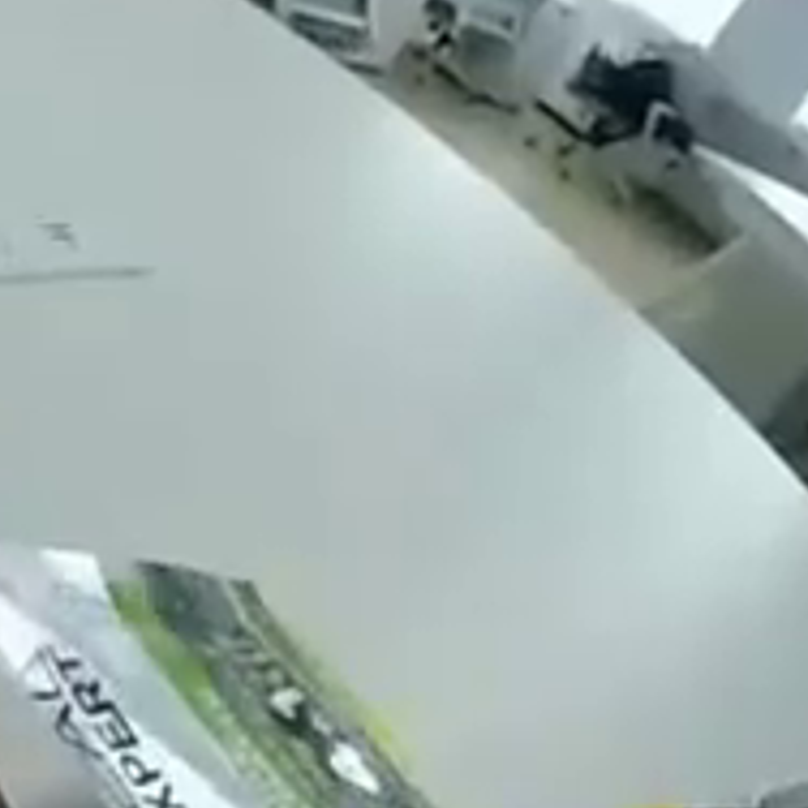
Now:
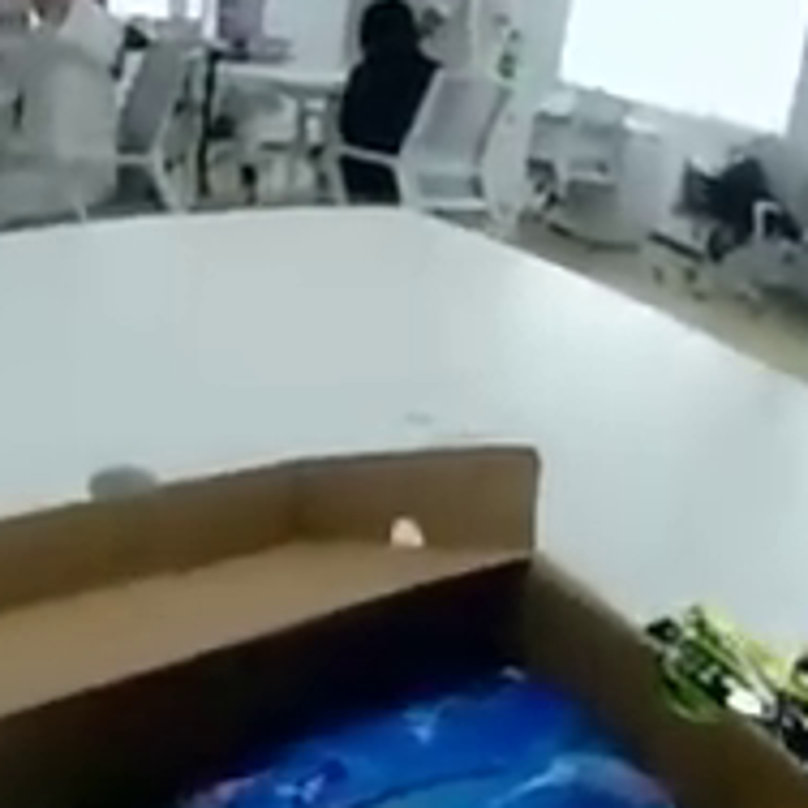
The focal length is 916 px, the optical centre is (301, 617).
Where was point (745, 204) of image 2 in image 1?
[642, 101]
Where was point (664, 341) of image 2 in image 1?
[462, 203]
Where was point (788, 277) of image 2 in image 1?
[665, 183]
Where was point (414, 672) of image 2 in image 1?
out of view
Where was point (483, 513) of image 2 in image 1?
out of view
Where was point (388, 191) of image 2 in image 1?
out of view
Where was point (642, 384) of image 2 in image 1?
[404, 246]
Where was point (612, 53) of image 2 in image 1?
out of view
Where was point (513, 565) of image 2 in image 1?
out of view
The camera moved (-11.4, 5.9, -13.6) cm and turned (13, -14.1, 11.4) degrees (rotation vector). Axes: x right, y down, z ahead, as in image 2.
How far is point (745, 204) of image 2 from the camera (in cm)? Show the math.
In image 1: (642, 101)
Lens distortion: too large to triangulate
Depth by eye ~ 392.9 cm
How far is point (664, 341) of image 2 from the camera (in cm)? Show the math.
In image 1: (462, 203)
Lens distortion: too large to triangulate
Depth by eye ~ 82.0 cm
